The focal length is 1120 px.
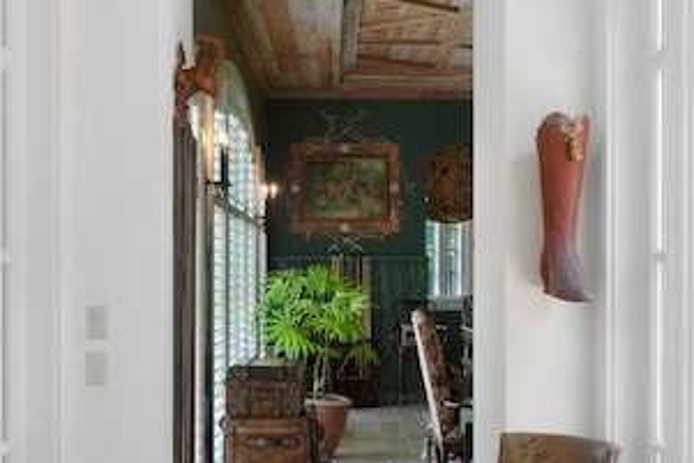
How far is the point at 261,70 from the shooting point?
10267 millimetres

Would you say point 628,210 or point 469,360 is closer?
point 628,210

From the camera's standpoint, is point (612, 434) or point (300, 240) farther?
point (300, 240)

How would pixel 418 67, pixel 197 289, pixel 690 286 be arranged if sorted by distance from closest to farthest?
pixel 690 286 → pixel 197 289 → pixel 418 67

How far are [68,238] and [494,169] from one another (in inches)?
60.3

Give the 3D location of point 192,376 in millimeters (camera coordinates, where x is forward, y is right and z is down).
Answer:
(4455, -620, 583)

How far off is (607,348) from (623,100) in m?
0.82

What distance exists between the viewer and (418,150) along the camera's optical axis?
11761 mm

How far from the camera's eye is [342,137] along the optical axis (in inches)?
458

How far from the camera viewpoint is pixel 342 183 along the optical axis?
11498mm

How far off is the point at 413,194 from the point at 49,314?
333 inches

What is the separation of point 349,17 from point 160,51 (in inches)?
181

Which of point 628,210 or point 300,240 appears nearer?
point 628,210

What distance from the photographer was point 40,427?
3.56 metres

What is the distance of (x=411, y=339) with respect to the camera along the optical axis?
11.5 metres

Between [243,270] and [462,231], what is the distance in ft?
13.5

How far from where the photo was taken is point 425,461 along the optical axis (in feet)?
26.7

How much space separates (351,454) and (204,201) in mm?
3873

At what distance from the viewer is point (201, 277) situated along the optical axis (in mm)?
5279

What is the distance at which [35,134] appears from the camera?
360cm

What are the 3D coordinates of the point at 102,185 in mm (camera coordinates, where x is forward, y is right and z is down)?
(3764, -824, -154)

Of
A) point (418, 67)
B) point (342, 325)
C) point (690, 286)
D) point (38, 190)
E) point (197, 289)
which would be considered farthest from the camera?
point (418, 67)

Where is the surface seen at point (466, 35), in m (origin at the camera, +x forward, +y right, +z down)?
(9.05, 0.97, -1.58)
